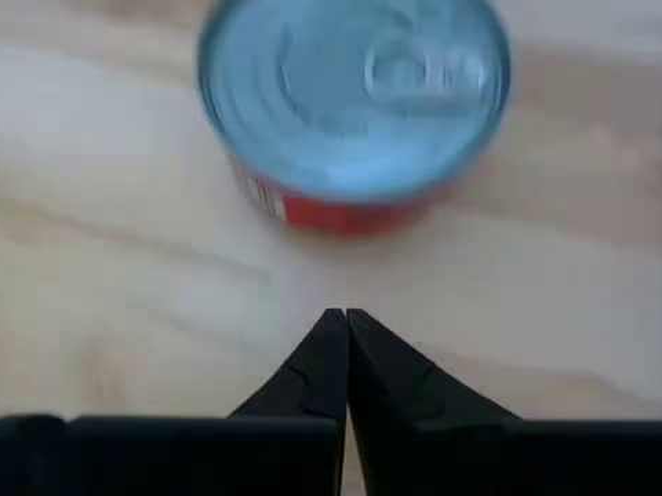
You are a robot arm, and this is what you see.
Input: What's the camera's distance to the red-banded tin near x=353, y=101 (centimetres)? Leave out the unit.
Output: 12.1
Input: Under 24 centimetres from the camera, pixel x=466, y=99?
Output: Yes
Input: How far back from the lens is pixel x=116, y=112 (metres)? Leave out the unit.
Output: 0.156
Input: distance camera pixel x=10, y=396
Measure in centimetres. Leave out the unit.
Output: 12.7
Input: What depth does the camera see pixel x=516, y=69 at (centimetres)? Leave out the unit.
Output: 16.5
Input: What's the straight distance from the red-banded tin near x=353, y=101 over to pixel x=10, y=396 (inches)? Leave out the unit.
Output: 5.2
